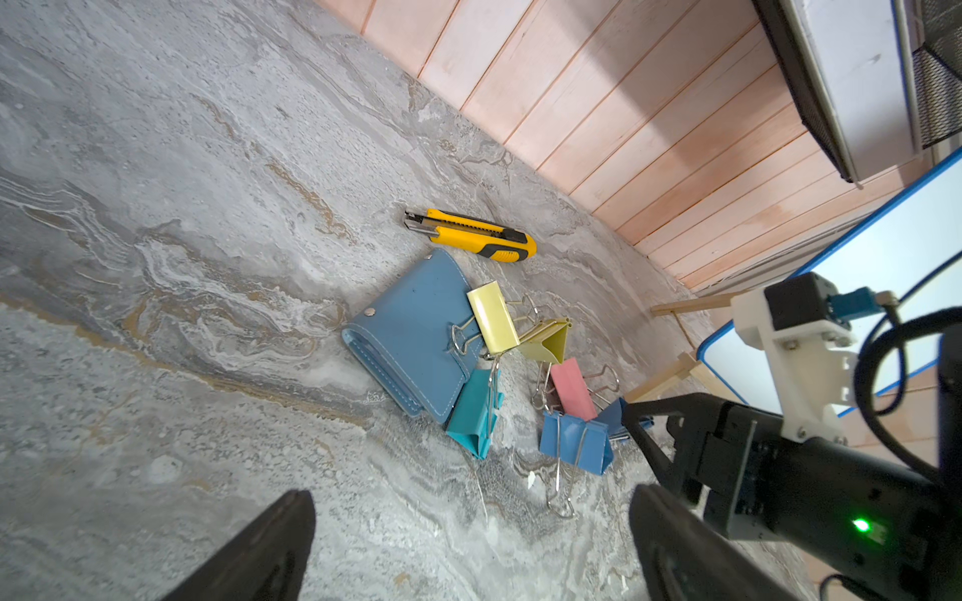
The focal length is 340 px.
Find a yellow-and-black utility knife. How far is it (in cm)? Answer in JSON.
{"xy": [486, 239], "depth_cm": 30.3}
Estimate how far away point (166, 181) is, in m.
0.179
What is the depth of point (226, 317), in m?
0.171
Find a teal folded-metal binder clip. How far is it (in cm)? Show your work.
Position in the image: (472, 422)
Edges: (457, 401), (493, 412)
Size in pixels = sqrt((493 - 457)^2 + (412 - 401)^2) = 38 px
Real size: about 2.5 cm
Depth = focal length * real size / size in pixels = 340 * 2.5 / 38 = 22.4 cm
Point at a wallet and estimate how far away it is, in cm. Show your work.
Position in the image: (399, 334)
Edges: (387, 289), (467, 379)
Size in pixels = sqrt((467 - 387)^2 + (379 - 289)^2) = 120 px
Real size: about 7.8 cm
Depth = focal length * real size / size in pixels = 340 * 7.8 / 120 = 22.1 cm
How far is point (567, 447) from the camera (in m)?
0.251
